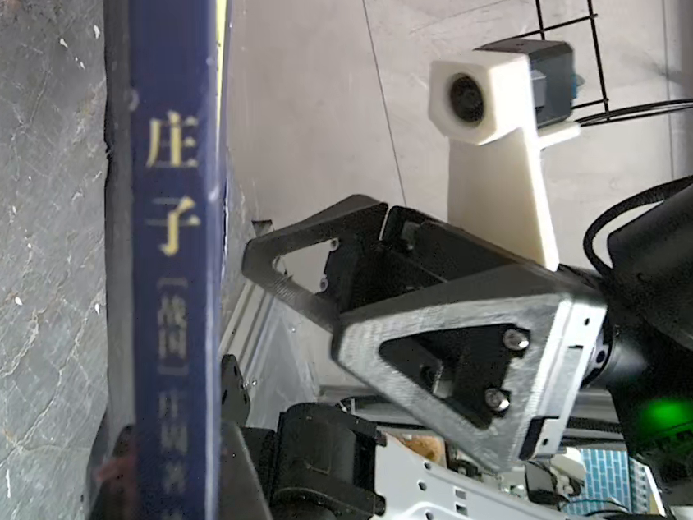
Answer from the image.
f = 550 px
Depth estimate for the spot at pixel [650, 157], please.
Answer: 659 millimeters.
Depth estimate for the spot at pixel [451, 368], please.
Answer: 217 millimeters.
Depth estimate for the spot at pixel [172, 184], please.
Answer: 51 millimeters.
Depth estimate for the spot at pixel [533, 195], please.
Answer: 219 millimeters.
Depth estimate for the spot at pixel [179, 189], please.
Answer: 52 millimeters.
